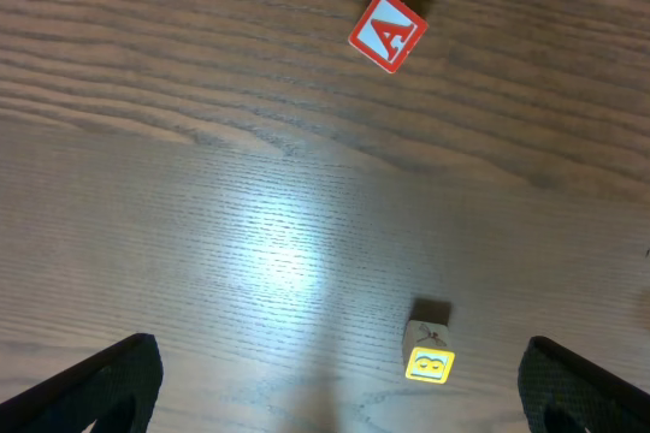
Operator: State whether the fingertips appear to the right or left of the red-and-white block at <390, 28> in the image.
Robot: Left
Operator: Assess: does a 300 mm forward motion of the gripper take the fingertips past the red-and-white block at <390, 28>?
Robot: Yes
